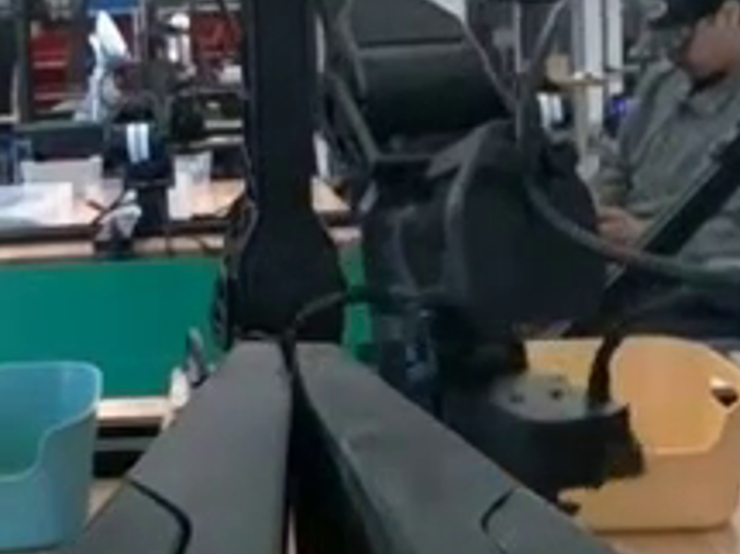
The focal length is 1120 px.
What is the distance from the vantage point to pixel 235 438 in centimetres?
8.3

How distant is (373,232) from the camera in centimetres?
48.8

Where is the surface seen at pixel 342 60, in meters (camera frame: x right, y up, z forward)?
(-0.013, 0.098, 0.505)

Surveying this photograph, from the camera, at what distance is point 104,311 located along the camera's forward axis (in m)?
1.633

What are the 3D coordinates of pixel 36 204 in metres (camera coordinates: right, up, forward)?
(-0.623, 0.134, 2.019)

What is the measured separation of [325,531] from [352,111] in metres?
0.418

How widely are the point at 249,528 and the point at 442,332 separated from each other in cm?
40.0

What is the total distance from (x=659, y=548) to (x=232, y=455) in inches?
24.14

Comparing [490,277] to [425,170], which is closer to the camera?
[490,277]

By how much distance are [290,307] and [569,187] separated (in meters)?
0.329

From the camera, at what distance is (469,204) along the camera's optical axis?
423 millimetres

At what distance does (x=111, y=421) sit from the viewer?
2.740 ft

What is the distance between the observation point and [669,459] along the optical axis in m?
0.653

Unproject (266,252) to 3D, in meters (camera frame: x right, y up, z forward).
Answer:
(-0.069, 0.016, 0.734)

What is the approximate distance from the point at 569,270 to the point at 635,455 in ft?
0.445

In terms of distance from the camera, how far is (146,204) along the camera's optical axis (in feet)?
5.872

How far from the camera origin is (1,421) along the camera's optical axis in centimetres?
74.1

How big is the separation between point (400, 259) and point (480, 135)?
0.067 meters

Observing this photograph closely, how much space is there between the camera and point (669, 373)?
76.4 cm
